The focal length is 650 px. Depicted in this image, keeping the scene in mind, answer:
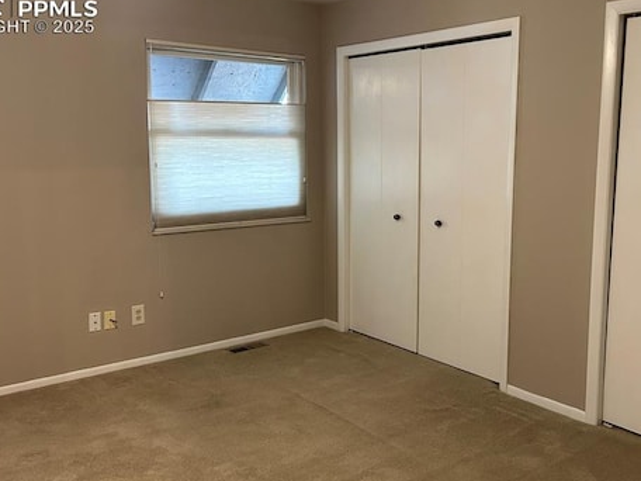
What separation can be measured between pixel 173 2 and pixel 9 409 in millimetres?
2458

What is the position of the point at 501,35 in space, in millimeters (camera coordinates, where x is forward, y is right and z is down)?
(3421, 965, -1094)

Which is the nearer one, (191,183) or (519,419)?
(519,419)

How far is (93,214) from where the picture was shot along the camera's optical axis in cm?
385

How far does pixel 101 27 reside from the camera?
3754 millimetres

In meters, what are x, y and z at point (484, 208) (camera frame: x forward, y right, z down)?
(3.62, 0.92, -0.18)

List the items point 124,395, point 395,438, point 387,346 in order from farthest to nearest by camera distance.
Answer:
1. point 387,346
2. point 124,395
3. point 395,438

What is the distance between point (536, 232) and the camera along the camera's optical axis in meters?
3.31

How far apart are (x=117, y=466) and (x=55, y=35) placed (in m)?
2.27

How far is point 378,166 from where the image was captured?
4.35m

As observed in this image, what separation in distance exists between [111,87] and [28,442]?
194 centimetres

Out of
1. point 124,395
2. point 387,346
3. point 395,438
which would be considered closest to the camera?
point 395,438

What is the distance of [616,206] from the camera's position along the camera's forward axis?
295 cm

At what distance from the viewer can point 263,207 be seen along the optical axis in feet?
14.8

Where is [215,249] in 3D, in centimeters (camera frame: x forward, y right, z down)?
(434, -68, 6)

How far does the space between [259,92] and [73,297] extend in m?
1.77

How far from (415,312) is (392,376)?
52cm

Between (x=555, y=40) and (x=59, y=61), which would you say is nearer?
(x=555, y=40)

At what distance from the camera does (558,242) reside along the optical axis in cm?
320

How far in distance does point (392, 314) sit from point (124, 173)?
1.92m

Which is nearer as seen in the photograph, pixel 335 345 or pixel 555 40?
pixel 555 40

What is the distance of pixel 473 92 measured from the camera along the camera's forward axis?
142 inches

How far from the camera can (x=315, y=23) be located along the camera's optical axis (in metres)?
4.58
